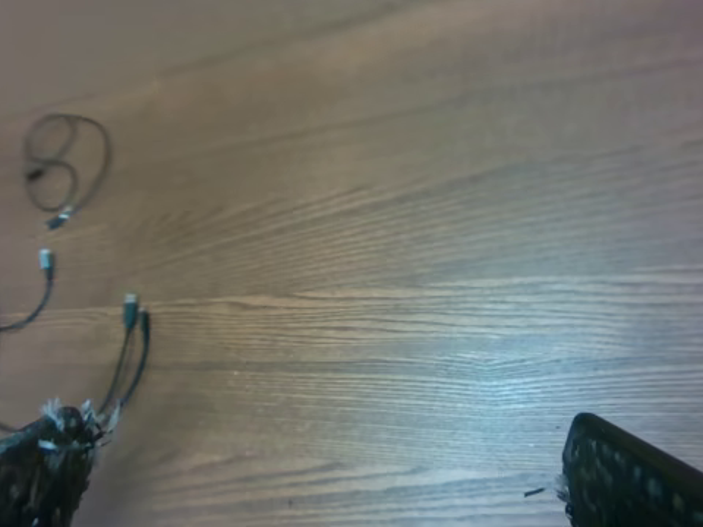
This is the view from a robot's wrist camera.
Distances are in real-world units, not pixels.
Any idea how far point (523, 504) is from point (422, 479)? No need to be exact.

8 cm

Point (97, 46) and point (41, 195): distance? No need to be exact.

24 cm

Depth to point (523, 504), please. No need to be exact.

37 cm

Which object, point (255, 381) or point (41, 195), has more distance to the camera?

Point (41, 195)

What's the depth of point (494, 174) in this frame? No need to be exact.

48 cm

